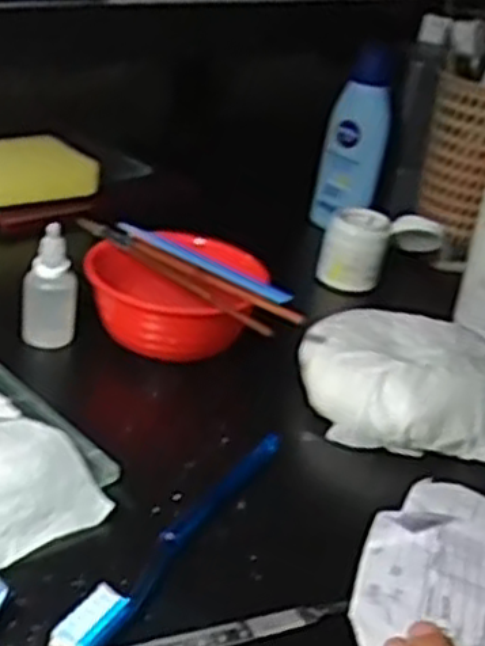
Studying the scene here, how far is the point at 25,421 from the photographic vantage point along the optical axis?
1.530 feet

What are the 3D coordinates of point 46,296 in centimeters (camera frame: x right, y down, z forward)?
(-11.8, -1.6, 55.8)

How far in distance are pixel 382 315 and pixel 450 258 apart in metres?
0.179

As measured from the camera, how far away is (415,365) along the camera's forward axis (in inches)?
20.97

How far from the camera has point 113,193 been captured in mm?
772

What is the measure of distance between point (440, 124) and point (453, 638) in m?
0.426

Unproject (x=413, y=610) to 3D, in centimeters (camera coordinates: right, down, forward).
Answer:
(7.5, 12.7, 41.5)

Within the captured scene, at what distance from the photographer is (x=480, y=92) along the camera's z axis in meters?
0.687

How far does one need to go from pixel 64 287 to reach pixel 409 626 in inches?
11.05

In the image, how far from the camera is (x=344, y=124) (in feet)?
2.511

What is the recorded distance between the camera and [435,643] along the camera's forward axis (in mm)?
391

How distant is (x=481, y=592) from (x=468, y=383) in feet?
0.430

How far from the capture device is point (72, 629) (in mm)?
358

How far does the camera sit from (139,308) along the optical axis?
53.5 centimetres

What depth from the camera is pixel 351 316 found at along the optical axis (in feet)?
1.920

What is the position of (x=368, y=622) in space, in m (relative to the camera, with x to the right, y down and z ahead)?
(0.054, 0.129, 0.402)
